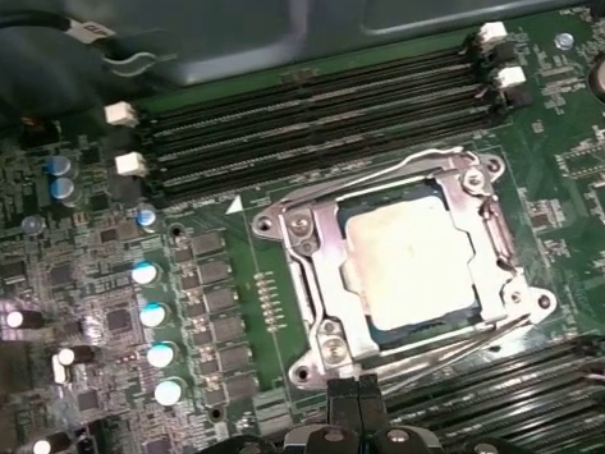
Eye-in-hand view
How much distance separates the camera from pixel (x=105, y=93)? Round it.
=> 20cm
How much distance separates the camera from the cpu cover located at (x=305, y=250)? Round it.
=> 19cm
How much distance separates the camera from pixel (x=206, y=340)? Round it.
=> 18cm
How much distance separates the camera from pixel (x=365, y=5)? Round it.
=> 18cm
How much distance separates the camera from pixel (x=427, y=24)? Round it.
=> 21cm
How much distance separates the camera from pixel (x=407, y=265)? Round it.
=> 18cm
